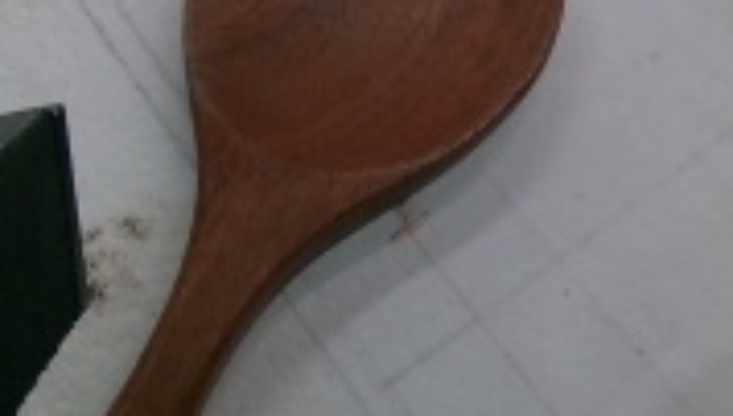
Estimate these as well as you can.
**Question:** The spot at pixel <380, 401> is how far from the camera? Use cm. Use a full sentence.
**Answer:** The spot at pixel <380, 401> has a depth from the camera of 15.5 cm.

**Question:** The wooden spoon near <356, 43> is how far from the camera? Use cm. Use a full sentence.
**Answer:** The wooden spoon near <356, 43> has a depth from the camera of 17.7 cm.

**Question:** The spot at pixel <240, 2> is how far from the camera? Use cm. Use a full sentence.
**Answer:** The spot at pixel <240, 2> has a depth from the camera of 17.8 cm.

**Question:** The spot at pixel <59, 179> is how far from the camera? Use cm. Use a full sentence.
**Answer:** The spot at pixel <59, 179> has a depth from the camera of 9.6 cm.

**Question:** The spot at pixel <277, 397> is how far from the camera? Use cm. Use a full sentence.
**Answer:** The spot at pixel <277, 397> has a depth from the camera of 15.5 cm.

